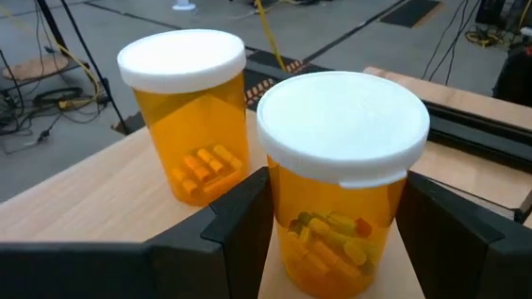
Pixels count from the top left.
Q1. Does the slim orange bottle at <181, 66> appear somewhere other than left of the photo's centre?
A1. No

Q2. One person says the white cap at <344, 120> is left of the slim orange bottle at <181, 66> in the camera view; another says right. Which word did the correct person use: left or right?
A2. Right

